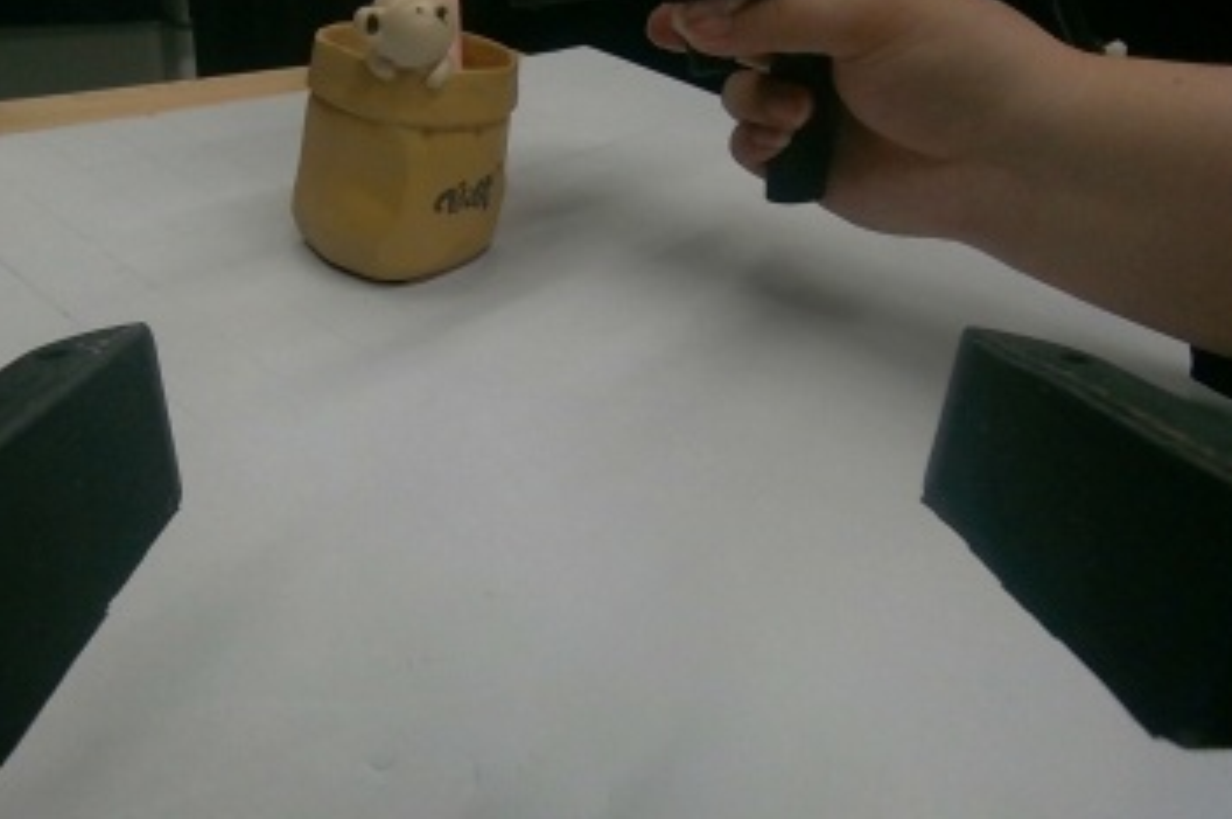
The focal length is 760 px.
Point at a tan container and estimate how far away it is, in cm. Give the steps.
Pixel: (397, 190)
Opposite edges: (389, 277), (414, 75)
Size in the image = √((414 − 389)² + (277 − 75)²) = 204 px
Actual size ≈ 7.0 cm
Distance = focal length × actual size / size in the image = 760 × 7.0 / 204 = 26.1 cm
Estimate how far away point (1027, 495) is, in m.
0.073
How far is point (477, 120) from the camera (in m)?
0.269
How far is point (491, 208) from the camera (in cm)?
30.5
